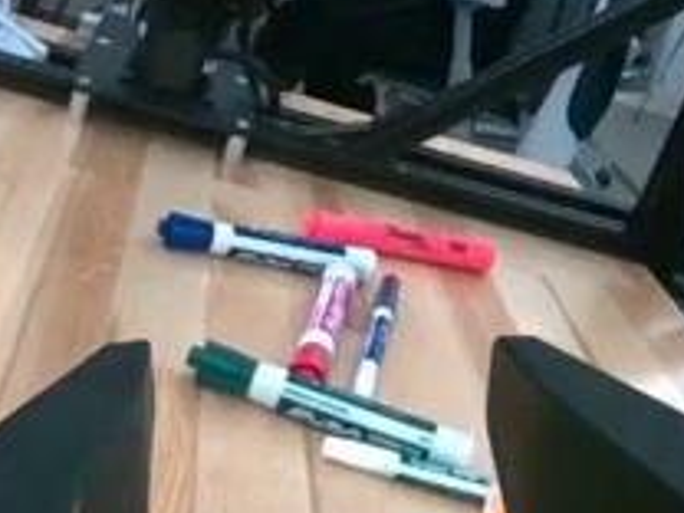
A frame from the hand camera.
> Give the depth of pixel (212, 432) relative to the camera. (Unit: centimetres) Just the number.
41.8
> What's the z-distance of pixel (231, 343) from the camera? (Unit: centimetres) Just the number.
48.5
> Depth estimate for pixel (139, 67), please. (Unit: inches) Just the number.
27.7
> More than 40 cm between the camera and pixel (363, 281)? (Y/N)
Y
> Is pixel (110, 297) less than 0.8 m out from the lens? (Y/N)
Y
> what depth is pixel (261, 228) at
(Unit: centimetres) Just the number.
57.4
